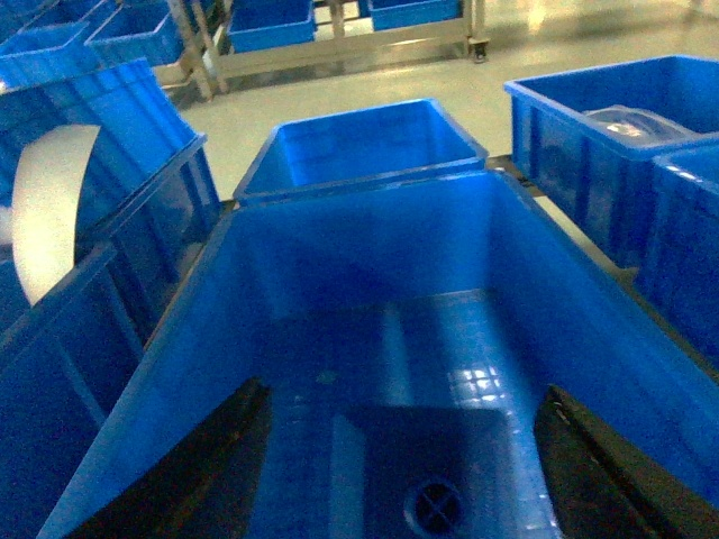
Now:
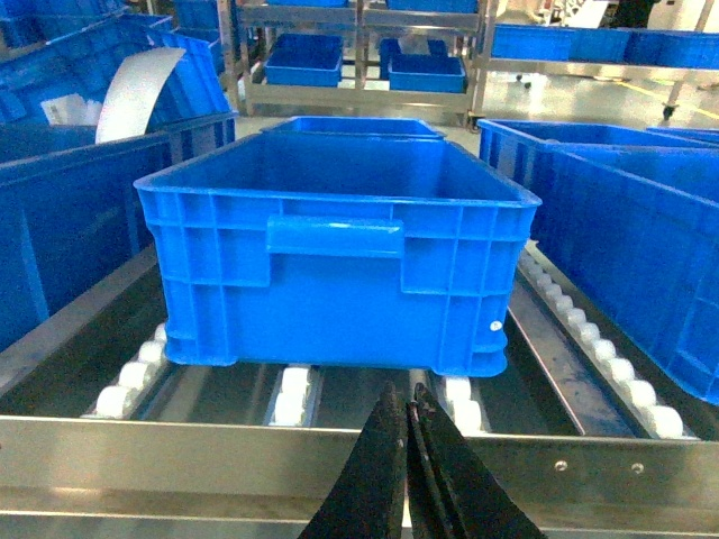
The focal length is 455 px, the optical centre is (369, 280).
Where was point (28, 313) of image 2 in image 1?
out of view
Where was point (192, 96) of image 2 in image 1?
[139, 149]
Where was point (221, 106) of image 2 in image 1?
[182, 136]
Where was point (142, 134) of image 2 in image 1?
[70, 268]
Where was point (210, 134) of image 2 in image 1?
[178, 192]
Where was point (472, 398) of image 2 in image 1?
out of view
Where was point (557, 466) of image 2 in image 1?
out of view
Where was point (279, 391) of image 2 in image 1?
out of view
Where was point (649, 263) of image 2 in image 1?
out of view
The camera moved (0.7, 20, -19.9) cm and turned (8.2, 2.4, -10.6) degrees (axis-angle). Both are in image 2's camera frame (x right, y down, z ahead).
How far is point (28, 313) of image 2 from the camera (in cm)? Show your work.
Match in image 1: out of view, so can't triangulate
Depth by eye ≈ 42.8 cm
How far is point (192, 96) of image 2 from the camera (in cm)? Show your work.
Match in image 1: (139, 149)
Lens distortion: small
Without the rotation = (139, 149) rotated by (-8.2, -2.4, 10.6) degrees = (146, 174)
Parallax in y = 174 - 96 = 78 px
Pixels from centre = 174 - 280 = -106 px
Depth = (focal length · move down - pixels from centre · move ahead) / parallax = (455 · 20 - (-106) · (-19.9)) / 78 = (9100 - 2109.4) / 78 = 6990.6 / 78 = 89.6 cm
